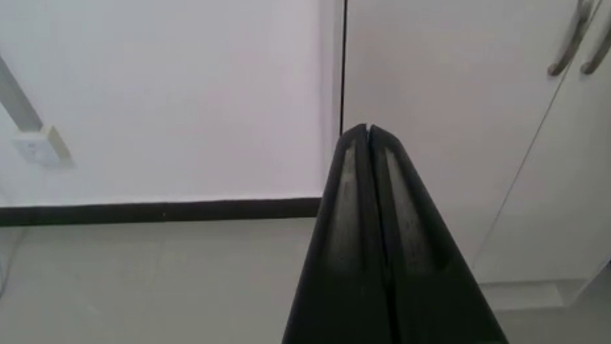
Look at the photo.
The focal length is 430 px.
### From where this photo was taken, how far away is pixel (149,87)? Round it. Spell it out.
Seventy-four centimetres

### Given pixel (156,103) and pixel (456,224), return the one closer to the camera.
Pixel (456,224)

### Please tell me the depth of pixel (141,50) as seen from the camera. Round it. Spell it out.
Sixty-nine centimetres

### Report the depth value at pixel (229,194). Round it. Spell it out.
Ninety-four centimetres

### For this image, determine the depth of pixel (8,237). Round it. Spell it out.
Ninety-seven centimetres

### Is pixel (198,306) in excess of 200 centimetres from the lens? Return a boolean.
False

